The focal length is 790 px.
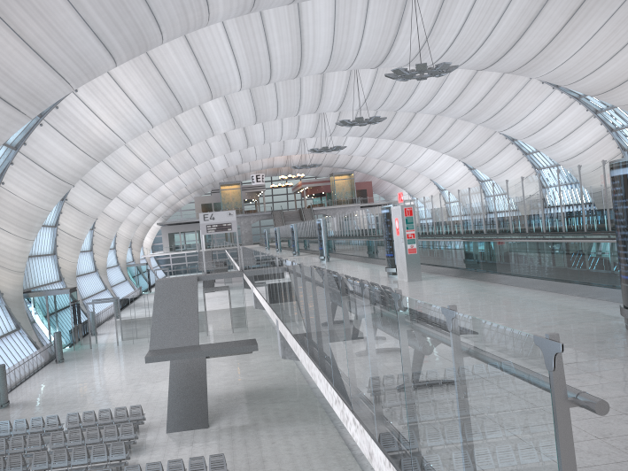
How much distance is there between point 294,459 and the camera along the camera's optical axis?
22.3m

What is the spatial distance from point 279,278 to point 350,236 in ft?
93.8

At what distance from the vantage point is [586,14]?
1811 inches

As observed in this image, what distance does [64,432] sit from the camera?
980 inches

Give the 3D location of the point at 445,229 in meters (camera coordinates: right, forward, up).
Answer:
(4.14, 24.84, 0.18)

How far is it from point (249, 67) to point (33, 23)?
2161 centimetres

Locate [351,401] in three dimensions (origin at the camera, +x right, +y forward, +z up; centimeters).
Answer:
(29, 614, -129)

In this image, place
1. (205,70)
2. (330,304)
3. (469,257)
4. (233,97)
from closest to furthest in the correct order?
(330,304)
(469,257)
(205,70)
(233,97)

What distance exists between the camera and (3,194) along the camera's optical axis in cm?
4427

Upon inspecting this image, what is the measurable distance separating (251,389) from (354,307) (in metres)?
28.2

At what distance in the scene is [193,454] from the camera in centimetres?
2387

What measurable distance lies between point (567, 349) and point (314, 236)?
5028cm

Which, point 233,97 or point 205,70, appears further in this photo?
point 233,97

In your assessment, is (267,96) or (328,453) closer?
(328,453)

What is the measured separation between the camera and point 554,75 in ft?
173

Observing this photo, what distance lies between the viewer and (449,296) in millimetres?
14318

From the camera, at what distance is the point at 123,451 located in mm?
22577

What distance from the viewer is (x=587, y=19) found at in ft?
152

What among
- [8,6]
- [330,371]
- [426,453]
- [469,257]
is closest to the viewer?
[426,453]

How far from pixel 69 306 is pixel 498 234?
3872cm

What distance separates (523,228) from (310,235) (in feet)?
139

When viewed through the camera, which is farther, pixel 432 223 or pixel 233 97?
pixel 233 97

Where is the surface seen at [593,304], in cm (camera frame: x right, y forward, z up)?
(395, 1116, -98)
